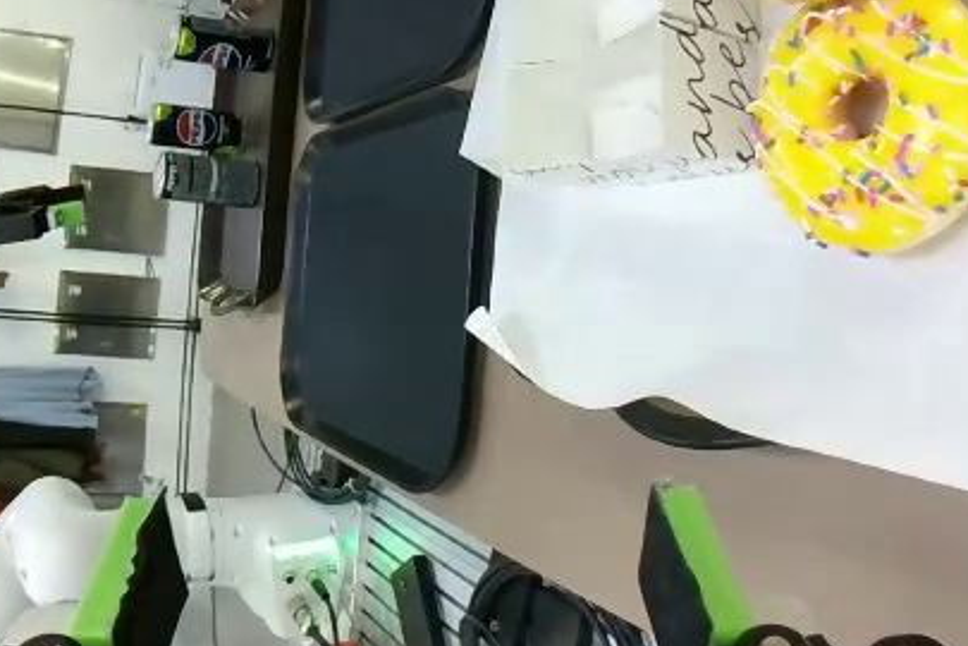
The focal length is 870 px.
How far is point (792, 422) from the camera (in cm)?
28.0
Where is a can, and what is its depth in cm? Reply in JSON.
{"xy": [182, 128], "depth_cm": 99.7}
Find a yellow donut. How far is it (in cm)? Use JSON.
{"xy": [878, 128], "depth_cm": 23.6}
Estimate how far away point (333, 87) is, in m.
0.77
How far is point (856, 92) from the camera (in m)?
0.25
